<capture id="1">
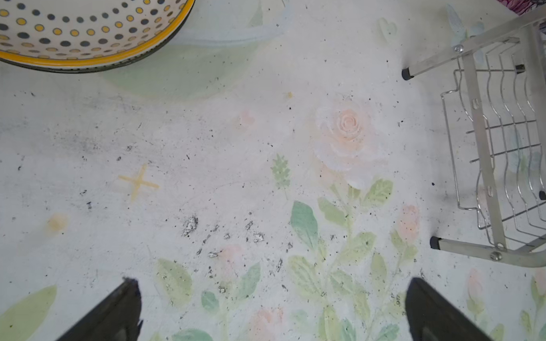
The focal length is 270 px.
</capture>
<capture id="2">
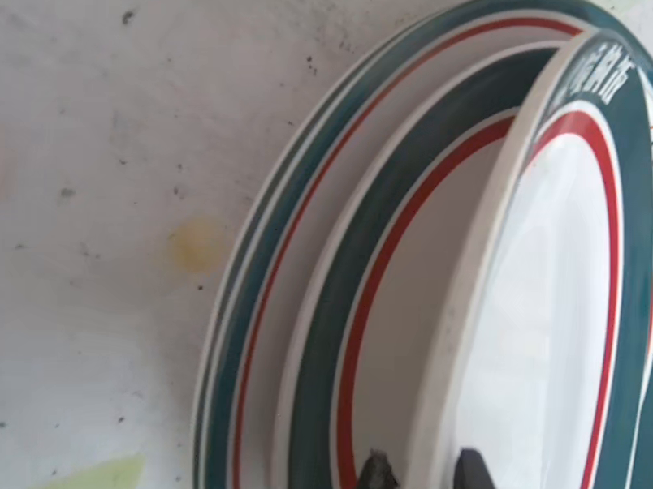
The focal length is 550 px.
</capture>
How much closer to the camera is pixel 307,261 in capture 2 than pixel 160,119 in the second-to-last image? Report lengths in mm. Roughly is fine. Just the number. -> 141
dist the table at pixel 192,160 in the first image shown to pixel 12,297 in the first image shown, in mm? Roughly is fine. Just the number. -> 158
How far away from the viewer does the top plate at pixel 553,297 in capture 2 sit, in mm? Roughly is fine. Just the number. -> 167
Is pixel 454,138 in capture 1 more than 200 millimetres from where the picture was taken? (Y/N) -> Y
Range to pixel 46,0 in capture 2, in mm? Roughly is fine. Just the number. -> 111
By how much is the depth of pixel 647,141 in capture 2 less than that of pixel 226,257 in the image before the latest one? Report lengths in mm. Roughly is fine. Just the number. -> 109
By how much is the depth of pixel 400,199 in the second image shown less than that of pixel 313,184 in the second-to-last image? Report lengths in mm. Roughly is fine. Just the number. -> 195
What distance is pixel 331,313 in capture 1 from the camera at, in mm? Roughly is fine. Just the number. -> 319
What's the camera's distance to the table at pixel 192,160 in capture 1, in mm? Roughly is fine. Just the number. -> 263
